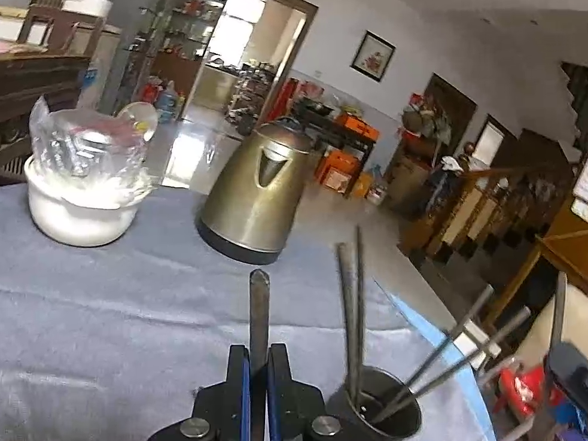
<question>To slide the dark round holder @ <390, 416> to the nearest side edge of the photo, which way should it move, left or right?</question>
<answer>Right.</answer>
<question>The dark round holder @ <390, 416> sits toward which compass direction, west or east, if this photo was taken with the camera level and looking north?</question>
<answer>East.</answer>
